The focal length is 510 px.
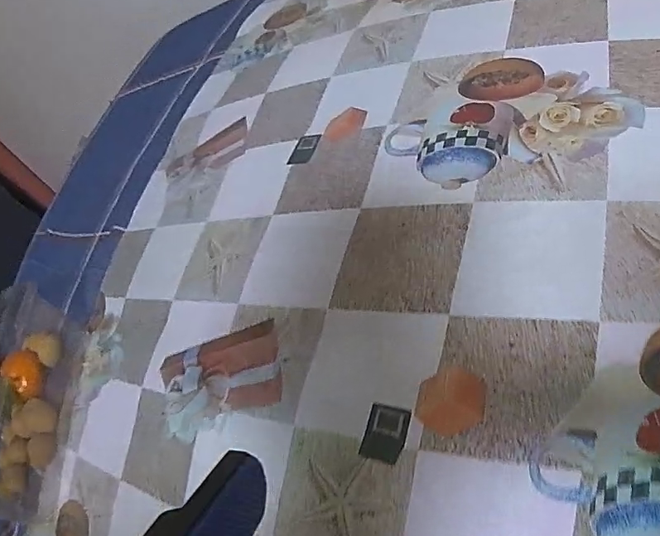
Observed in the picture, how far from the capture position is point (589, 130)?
0.751ft

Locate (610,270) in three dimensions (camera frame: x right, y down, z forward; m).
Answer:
(0.117, 0.000, 0.190)

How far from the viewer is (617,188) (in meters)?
0.206

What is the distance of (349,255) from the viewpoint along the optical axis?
27.1 cm

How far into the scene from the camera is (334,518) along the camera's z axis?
0.203 metres

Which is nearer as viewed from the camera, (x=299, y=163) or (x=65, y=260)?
(x=299, y=163)

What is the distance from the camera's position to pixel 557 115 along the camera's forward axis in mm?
243

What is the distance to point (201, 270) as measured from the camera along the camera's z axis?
33.7 centimetres

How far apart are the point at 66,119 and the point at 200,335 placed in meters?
0.990

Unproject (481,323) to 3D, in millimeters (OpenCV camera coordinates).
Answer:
(65, 24, 211)

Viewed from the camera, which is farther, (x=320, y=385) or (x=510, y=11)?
(x=510, y=11)

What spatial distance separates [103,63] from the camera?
0.836 metres

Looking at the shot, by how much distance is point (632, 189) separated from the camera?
20.1 cm

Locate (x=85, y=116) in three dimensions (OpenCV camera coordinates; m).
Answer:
(-0.556, -0.329, 0.999)

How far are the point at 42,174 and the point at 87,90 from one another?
0.546m

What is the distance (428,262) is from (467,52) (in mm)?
161

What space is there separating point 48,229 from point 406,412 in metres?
0.538

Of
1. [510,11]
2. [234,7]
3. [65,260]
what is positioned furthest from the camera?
[234,7]

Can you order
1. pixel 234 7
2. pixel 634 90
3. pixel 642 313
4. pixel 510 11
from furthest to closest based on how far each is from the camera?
pixel 234 7
pixel 510 11
pixel 634 90
pixel 642 313

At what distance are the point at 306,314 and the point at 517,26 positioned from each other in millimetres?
232

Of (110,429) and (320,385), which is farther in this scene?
(110,429)

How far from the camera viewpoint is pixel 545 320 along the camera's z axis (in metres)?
0.196

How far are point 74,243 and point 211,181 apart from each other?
21.0 cm
